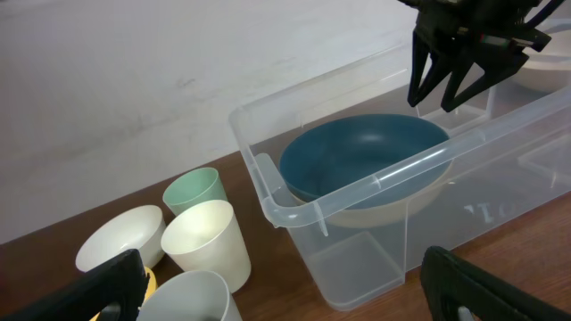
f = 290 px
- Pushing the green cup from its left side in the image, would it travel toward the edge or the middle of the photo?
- the middle
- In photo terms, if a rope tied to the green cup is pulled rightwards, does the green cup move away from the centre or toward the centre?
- toward the centre
